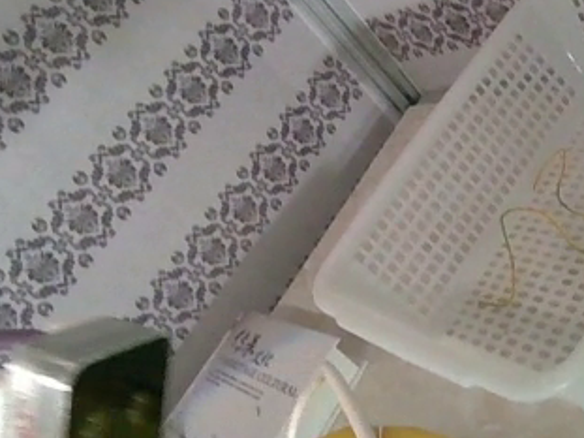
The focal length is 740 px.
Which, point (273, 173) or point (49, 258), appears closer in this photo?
point (49, 258)

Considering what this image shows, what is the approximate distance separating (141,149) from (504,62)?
38.3 cm

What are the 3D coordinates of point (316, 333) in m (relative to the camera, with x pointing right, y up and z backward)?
(0.022, -0.098, -0.641)

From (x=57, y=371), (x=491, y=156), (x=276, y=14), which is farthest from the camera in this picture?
(x=276, y=14)

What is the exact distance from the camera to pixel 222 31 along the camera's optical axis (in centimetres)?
82.4

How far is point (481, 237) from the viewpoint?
0.603m

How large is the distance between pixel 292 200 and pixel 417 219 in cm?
31.2

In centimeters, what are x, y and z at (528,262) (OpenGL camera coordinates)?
(18.4, -3.4, -56.1)

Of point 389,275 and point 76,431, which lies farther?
point 389,275

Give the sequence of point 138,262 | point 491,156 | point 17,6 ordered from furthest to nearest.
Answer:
1. point 138,262
2. point 17,6
3. point 491,156

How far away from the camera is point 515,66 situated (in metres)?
0.618

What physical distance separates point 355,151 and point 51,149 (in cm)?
36.3

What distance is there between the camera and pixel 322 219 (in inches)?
35.34

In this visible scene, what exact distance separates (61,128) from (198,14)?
192mm

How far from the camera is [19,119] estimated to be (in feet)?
2.379

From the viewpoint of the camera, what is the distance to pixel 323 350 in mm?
618

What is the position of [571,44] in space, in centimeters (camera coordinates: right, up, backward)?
(24.5, 15.3, -62.0)

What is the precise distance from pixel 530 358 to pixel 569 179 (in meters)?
0.166

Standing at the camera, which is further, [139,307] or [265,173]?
[265,173]

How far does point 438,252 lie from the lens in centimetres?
59.5

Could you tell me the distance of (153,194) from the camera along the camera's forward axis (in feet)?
2.613

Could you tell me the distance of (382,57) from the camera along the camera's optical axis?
89.9 centimetres

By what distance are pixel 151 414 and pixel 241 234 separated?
62.4 cm
